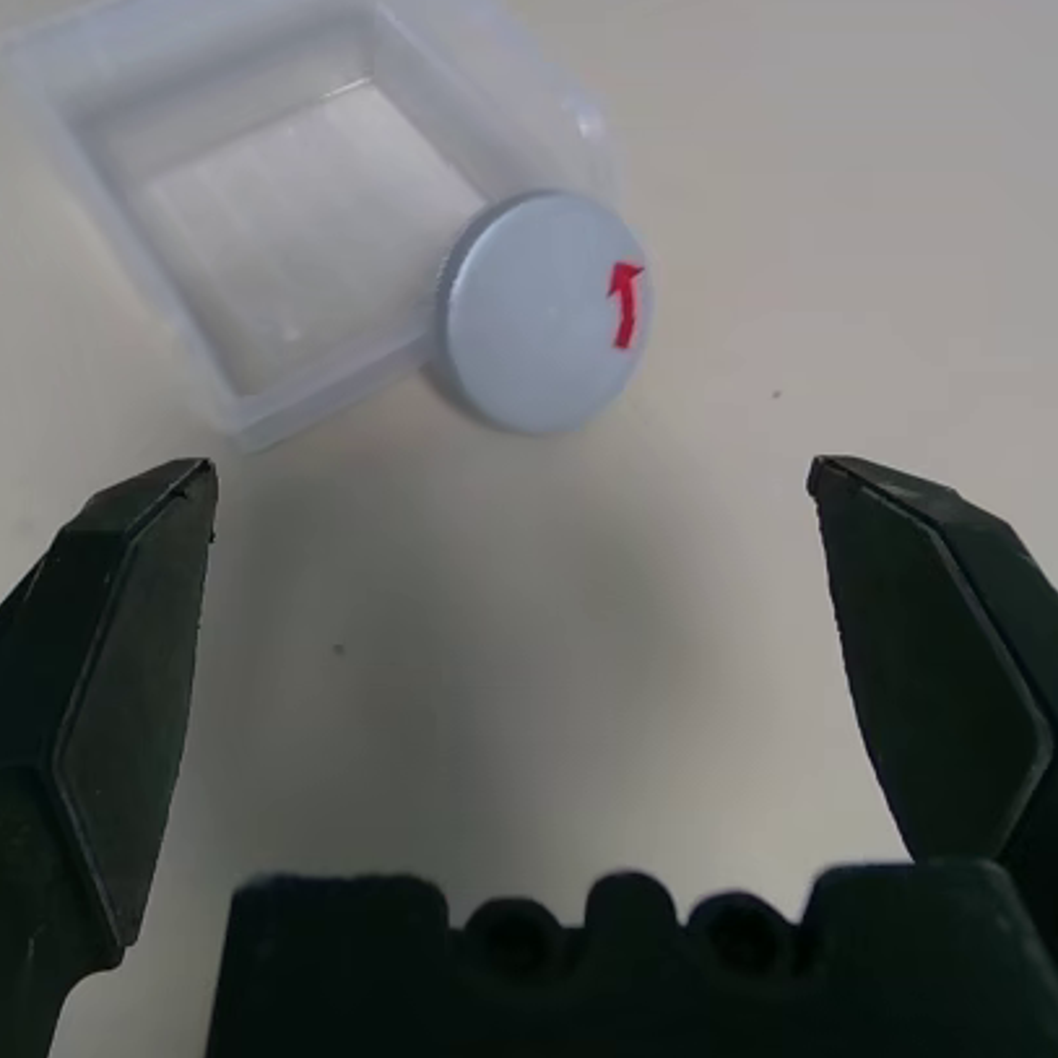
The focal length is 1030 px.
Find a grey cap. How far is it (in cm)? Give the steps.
Position in the image: (539, 315)
Edge pixels: (522, 433), (561, 192)
Size in the image = sqrt((561 - 522)**2 + (433 - 192)**2) = 244 px
True size ~ 5.1 cm
Distance = focal length * true size / size in the image = 1030 * 5.1 / 244 = 21.5 cm
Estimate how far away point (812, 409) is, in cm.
23.3
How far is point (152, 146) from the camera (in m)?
0.270
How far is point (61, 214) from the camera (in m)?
0.268
